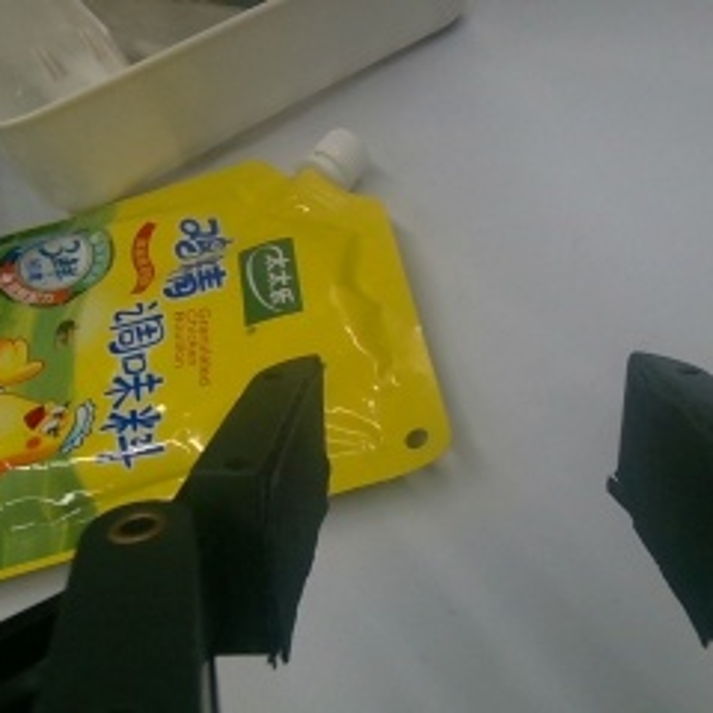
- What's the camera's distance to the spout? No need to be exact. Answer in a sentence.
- Its depth is about 241mm.
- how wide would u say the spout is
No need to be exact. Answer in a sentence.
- It's about 19mm across.
